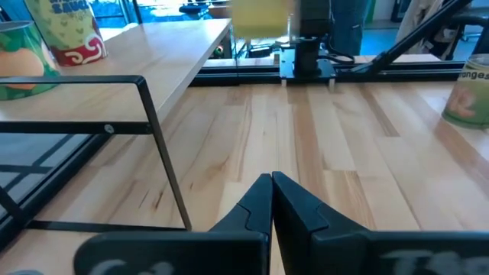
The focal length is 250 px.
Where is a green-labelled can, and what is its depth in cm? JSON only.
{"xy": [466, 113], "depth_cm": 38.5}
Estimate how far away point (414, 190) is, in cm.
29.9
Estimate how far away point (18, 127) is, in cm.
19.7
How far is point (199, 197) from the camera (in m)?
0.311
